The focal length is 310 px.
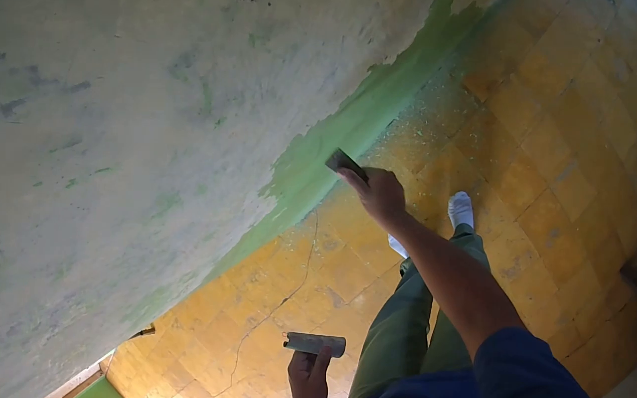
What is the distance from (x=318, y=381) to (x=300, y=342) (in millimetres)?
68

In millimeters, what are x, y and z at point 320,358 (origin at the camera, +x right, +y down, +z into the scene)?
(9, 233, 409)

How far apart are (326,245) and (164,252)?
3.260ft

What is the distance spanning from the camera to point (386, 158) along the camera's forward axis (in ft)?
3.772

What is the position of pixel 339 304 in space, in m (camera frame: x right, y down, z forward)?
(0.102, 0.471, 1.321)

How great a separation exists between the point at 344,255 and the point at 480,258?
590mm

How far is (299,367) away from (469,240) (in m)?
0.777

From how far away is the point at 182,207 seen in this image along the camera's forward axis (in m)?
0.300

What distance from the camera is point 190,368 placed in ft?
5.829

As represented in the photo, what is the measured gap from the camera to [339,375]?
4.602 feet

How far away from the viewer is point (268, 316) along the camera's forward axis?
1475 mm

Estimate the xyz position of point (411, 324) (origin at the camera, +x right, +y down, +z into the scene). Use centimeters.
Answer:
(25.9, 32.5, 74.8)

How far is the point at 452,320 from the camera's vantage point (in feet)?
1.151

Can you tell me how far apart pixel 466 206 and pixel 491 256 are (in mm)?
243

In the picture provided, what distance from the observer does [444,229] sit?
1126 millimetres

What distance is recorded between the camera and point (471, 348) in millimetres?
299

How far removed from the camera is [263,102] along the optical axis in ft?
0.918
